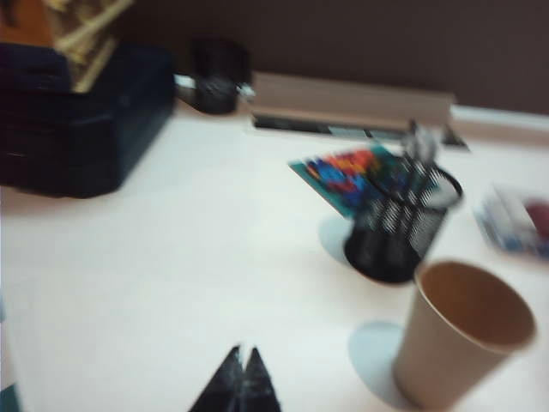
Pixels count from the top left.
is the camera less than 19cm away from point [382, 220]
no
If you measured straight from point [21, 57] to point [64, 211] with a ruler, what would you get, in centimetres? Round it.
15cm
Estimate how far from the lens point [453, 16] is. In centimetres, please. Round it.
65cm
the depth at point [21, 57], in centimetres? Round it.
37cm
